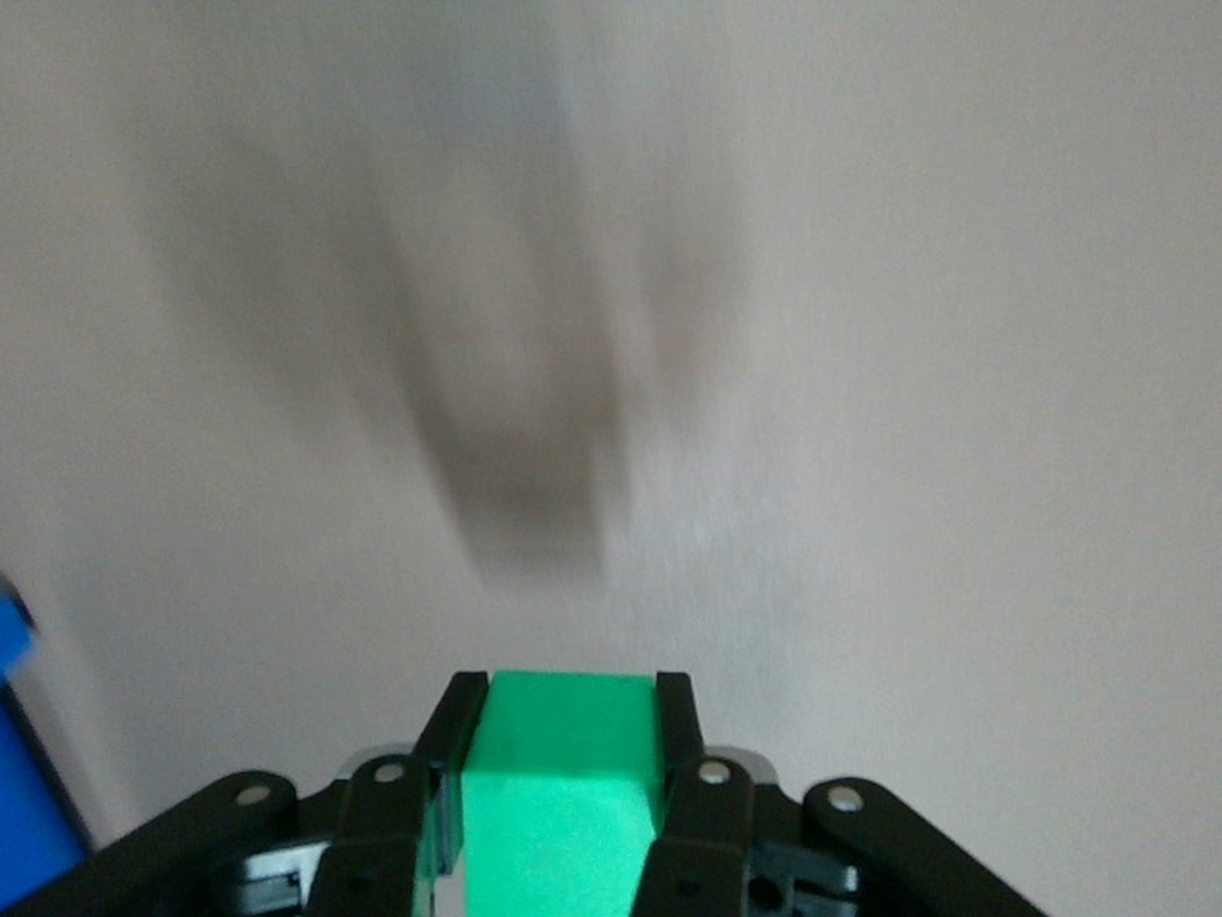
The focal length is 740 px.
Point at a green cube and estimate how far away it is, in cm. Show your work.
Location: (564, 763)
Opposite edges: (463, 793), (661, 793)
Span in the image = 661 - 463 = 198 px
Physical span: about 3.1 cm
Distance from the camera = focal length * physical span / span in the image = 740 * 3.1 / 198 = 11.6 cm
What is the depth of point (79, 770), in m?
0.223
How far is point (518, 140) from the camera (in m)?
0.156
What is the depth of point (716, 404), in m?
0.177
